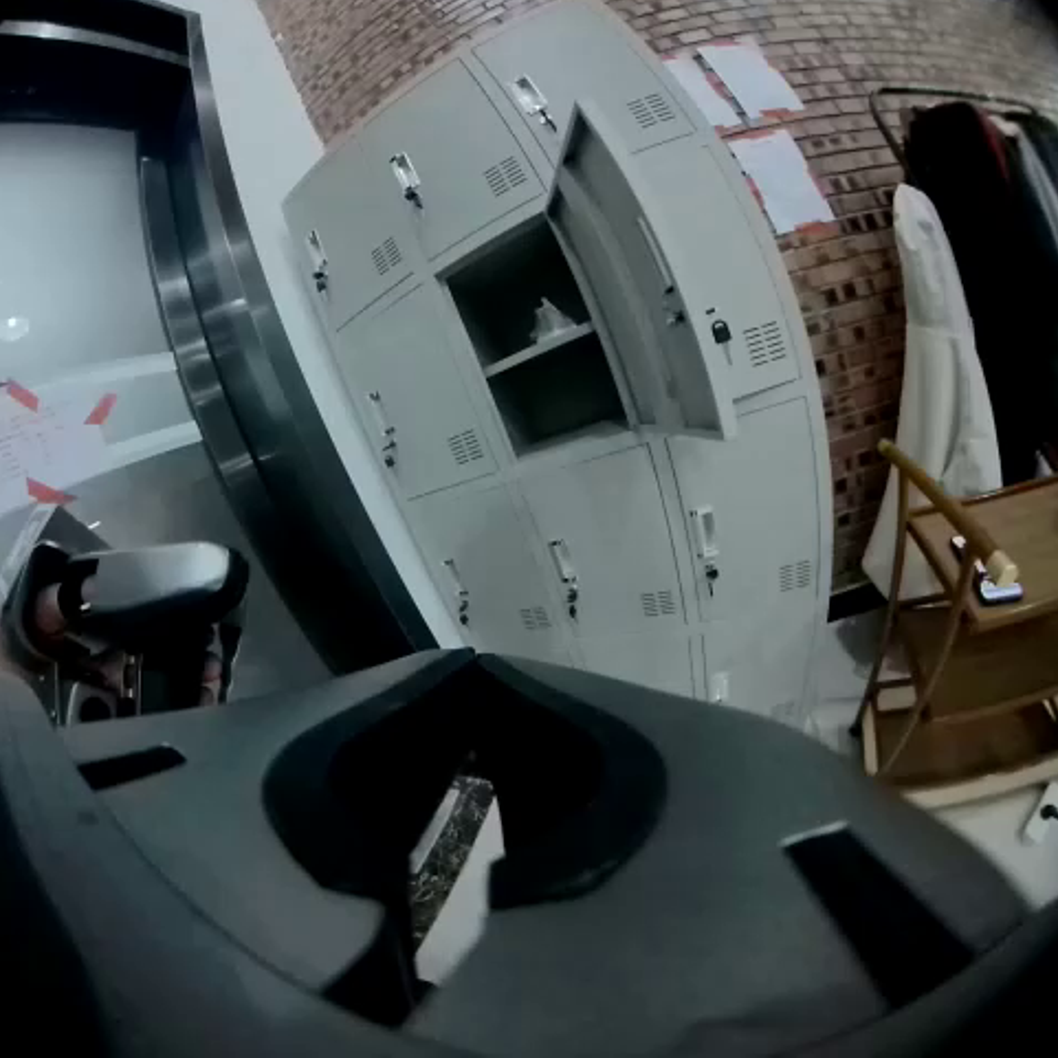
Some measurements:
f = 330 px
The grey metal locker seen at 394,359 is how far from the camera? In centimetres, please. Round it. Approx. 70 cm
